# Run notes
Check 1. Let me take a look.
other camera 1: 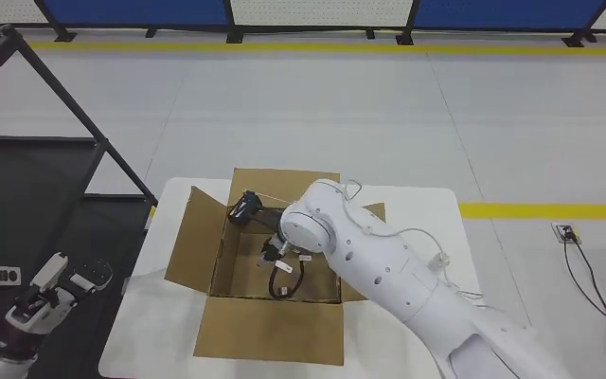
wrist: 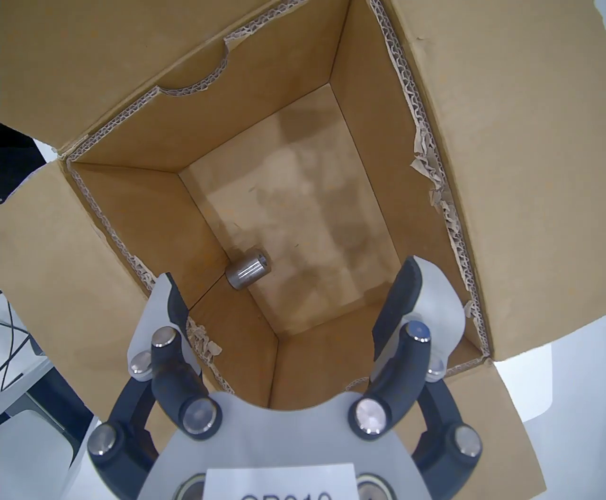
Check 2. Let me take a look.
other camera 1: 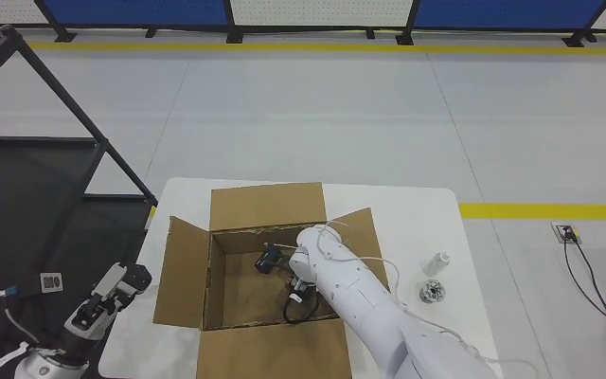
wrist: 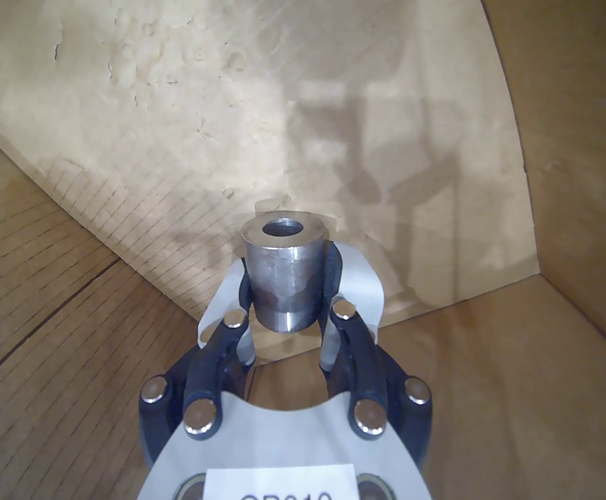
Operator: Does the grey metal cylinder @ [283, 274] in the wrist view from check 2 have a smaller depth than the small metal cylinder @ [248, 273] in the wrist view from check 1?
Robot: yes
